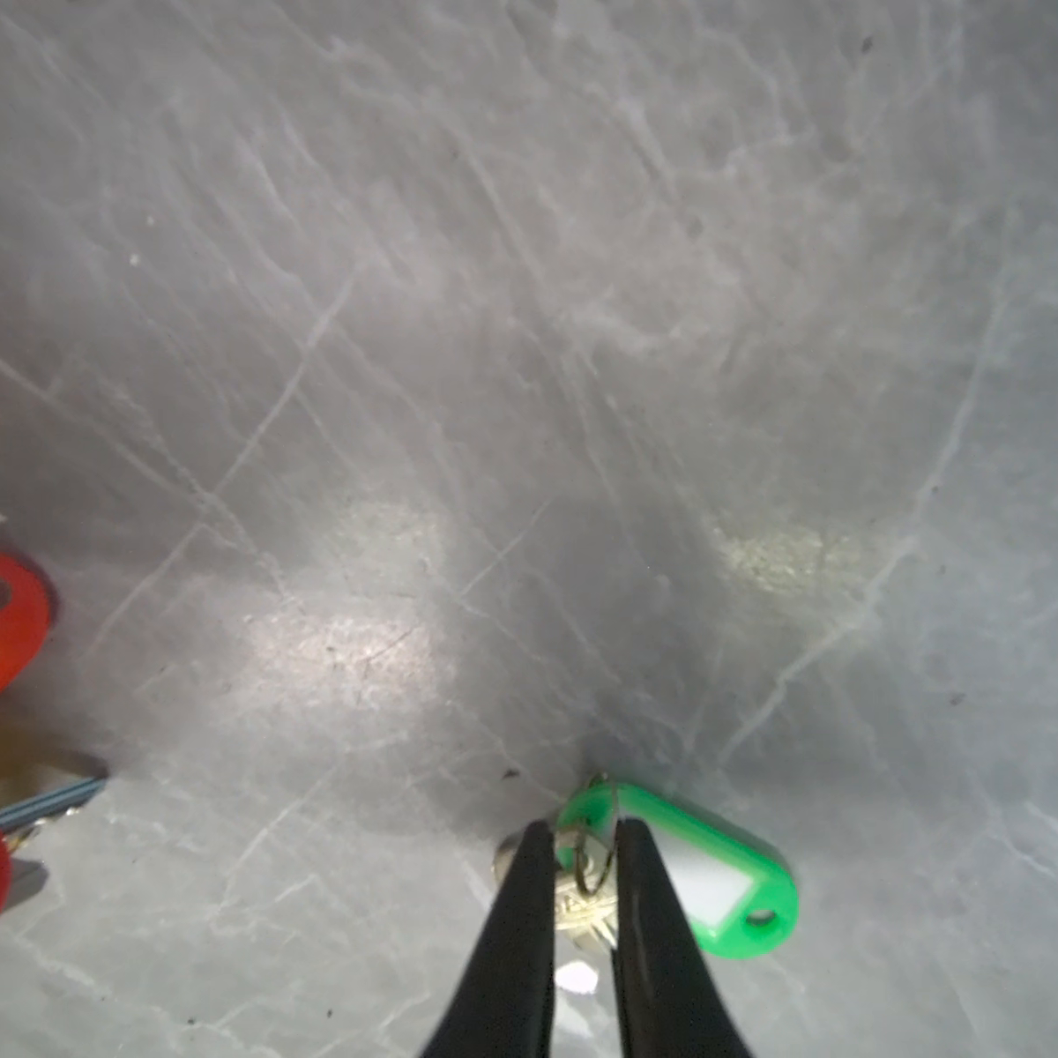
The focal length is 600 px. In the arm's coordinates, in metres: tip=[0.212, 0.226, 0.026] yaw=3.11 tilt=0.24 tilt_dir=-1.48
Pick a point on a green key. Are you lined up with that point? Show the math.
Green key: pixel (711, 884)
Going straight down, the gripper lands at: (579, 803)
Error right in the picture ≈ 0.024 m
Error up in the picture ≈ -0.015 m
Picture right, in the arm's axes = (cos(yaw), sin(yaw)) = (cos(3.11), sin(3.11)) = (-1.000, 0.032)
Picture up, in the arm's axes = (-sin(yaw), cos(yaw)) = (-0.032, -1.000)
Move = error right × picture right + error up × picture up = 0.024 × (-1.000, 0.032) + (-0.015) × (-0.032, -1.000) = (-0.024, 0.016) m
Goal = tip + move = (0.212, 0.226) + (-0.024, 0.016) = (0.188, 0.242) m
Length of the move = √((-0.024)² + 0.016²) = 0.029 m
Lined up (within 0.02 m)? 0.029 ≥ 0.02, so no
